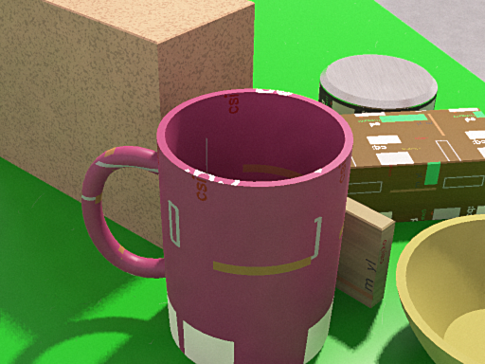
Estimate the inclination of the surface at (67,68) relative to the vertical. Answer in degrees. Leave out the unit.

0

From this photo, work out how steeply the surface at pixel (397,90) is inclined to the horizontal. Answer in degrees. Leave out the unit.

0

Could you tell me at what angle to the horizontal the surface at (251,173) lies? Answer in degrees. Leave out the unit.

89

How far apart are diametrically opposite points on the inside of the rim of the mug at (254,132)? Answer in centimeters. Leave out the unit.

7.9

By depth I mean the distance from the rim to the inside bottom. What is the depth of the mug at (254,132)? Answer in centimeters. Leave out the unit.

10.3

